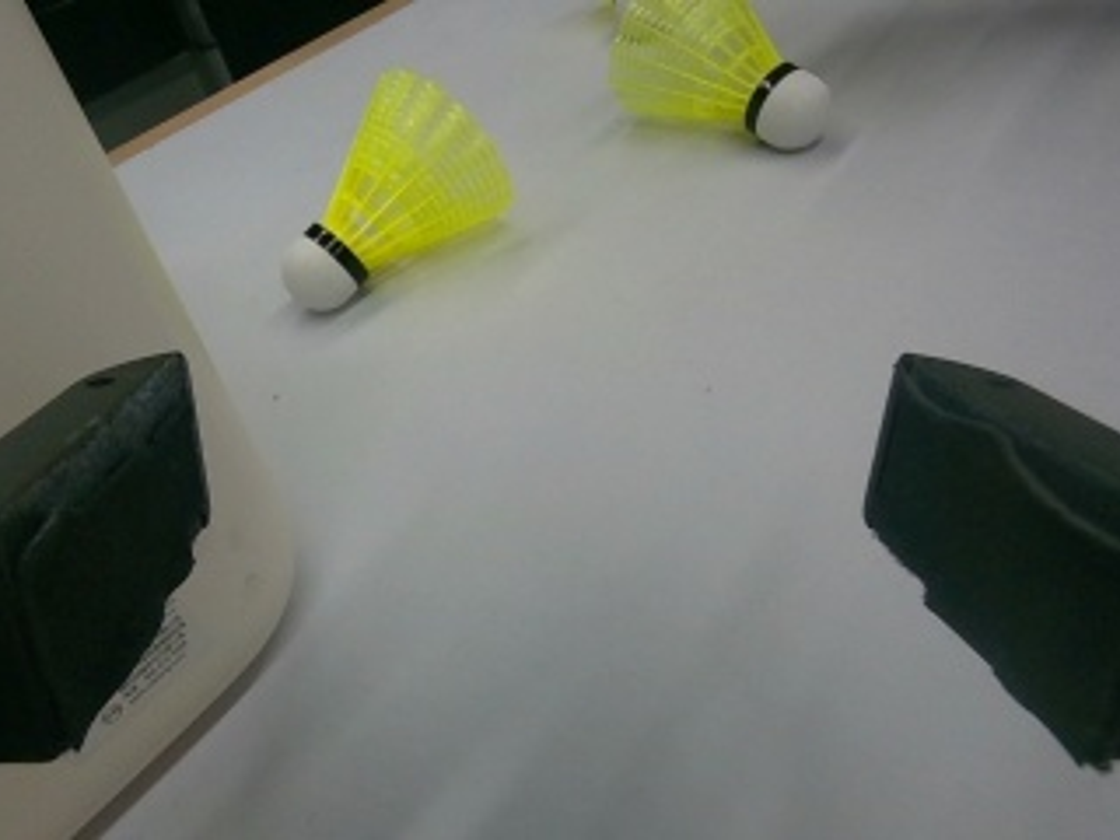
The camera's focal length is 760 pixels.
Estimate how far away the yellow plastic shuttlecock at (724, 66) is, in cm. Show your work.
Actual size ≈ 8.0 cm
Endpoints: (619, 40), (826, 91)
Size in the image = √((826 - 619)² + (91 - 40)²) = 213 px
Depth = focal length · actual size / size in the image = 760 · 8.0 / 213 = 28.5 cm
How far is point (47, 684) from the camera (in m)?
0.065
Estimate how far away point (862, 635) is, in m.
0.145
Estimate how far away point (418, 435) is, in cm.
21.3
